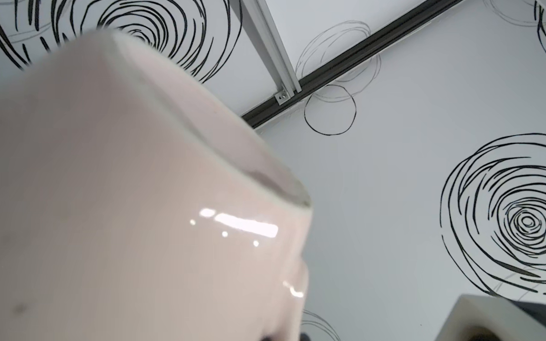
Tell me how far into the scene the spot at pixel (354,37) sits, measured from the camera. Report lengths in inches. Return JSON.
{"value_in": 25.9}
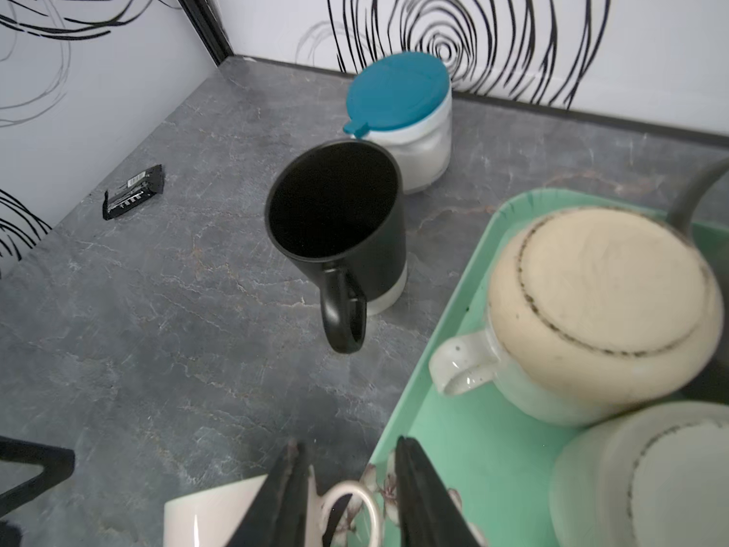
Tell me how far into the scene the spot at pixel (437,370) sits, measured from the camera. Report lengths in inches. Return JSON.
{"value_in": 7.3}
